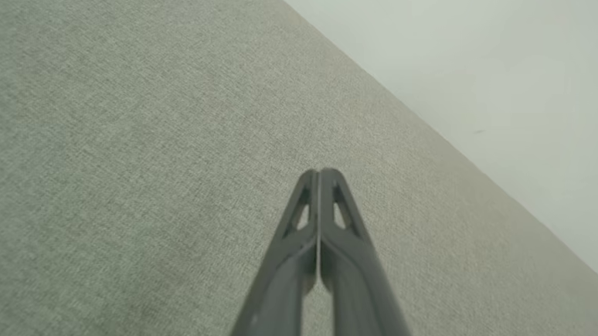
farther of point (445, 93) and point (142, 259): Point (445, 93)
estimated depth of point (106, 117): 7.4 inches
point (8, 126) distance from viewpoint: 6.3 inches
estimated depth of point (414, 109): 25.1 inches
